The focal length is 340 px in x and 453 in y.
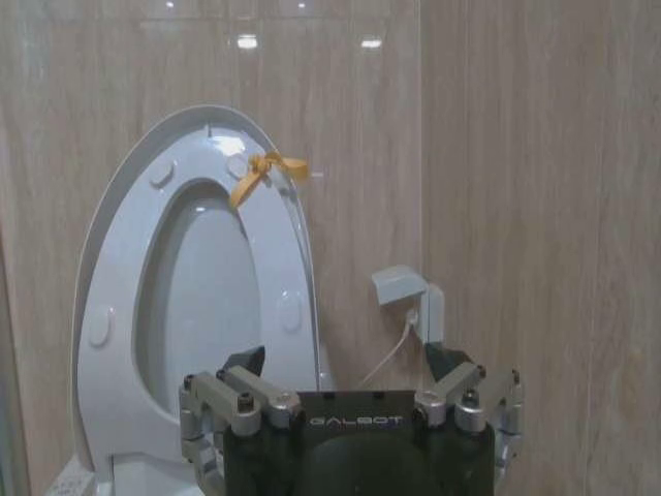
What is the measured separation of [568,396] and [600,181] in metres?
0.19

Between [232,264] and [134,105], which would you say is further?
[134,105]

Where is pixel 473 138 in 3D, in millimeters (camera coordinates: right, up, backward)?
(260, 157, -620)

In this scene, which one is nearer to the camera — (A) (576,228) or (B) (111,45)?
(A) (576,228)

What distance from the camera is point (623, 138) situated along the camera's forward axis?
0.33m

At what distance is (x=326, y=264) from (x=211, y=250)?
37.0cm

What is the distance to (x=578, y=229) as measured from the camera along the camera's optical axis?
38.3cm

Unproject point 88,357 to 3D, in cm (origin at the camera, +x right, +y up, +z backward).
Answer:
(-38.6, -12.4, -52.1)

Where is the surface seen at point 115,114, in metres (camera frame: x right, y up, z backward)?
(-0.543, 0.256, -0.825)

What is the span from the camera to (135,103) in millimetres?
827

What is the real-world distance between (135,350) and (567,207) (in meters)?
0.63

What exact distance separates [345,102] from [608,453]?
0.74 metres

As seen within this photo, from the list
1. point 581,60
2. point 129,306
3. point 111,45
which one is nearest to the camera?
point 581,60

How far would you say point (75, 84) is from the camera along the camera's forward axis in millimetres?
810

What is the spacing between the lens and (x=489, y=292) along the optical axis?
0.58 metres

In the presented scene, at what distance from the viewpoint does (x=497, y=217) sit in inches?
21.59

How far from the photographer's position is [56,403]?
842 mm

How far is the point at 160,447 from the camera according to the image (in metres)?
0.53

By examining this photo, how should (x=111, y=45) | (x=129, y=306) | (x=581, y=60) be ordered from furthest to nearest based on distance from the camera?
(x=111, y=45) > (x=129, y=306) > (x=581, y=60)

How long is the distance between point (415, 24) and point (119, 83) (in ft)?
2.47

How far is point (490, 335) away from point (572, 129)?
0.29m

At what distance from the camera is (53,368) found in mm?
842

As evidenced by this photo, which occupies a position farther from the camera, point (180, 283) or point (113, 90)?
point (113, 90)
